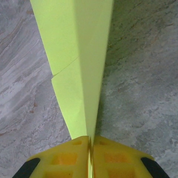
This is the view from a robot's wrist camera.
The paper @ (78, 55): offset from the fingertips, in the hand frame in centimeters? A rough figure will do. 1 to the left / 5 up / 4 forward
